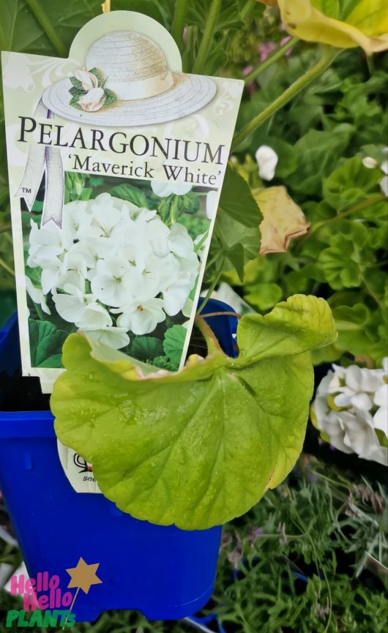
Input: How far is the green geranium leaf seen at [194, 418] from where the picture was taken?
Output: about 23.4cm
